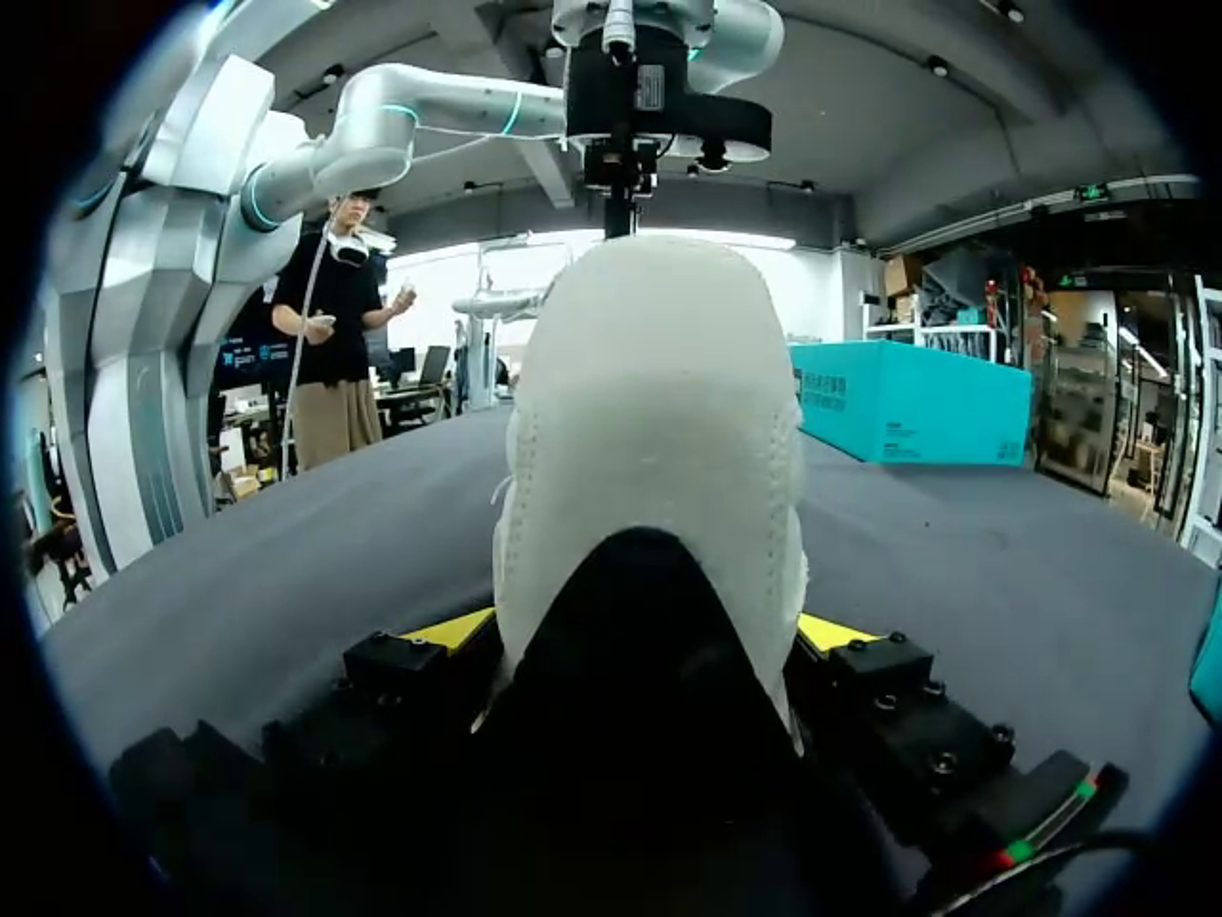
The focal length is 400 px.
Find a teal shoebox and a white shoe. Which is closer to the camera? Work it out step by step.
Teal shoebox: at (892, 402), depth ≈ 37.1 cm
White shoe: at (655, 409), depth ≈ 7.7 cm
Compare the depths: 7.7 < 37.1
Answer: white shoe
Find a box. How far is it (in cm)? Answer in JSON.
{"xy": [902, 272], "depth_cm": 364.0}
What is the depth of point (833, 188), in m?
3.791
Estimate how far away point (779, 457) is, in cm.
7.9
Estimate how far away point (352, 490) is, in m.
0.298
